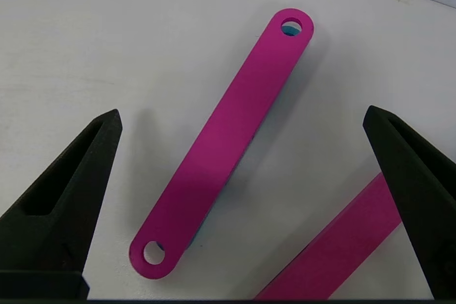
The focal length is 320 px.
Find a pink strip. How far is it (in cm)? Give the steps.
Location: (331, 256)
Opposite edges: (317, 235), (353, 271)
Apparent size = √((353 - 317)² + (271 - 235)²) = 51 px
Physical size ≈ 1.9 cm
Distance = focal length × physical size / apparent size = 320 × 1.9 / 51 = 11.9 cm
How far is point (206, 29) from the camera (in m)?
0.16
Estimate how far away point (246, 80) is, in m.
0.14
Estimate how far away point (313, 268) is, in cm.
12.5
